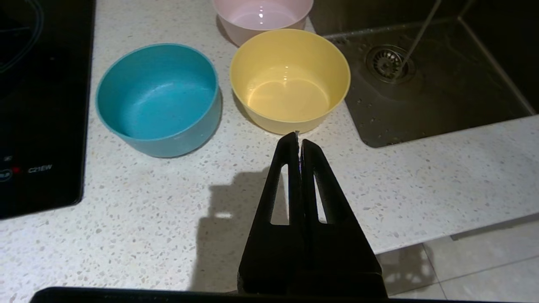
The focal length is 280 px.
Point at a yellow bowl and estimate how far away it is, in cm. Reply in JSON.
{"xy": [289, 67], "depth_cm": 33.6}
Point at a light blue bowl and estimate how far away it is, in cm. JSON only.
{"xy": [158, 99], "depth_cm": 31.3}
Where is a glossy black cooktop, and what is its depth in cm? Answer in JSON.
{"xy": [45, 25], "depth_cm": 36.1}
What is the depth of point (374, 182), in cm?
28.2
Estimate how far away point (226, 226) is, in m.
0.262
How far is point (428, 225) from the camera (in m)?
0.264
